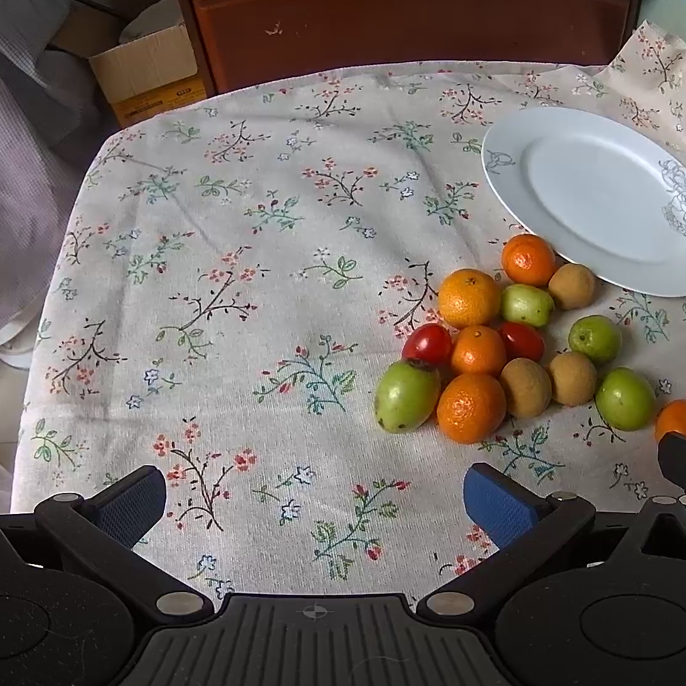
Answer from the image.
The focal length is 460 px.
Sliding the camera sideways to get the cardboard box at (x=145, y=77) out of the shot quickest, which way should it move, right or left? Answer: right
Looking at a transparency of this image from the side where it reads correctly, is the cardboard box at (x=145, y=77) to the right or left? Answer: left
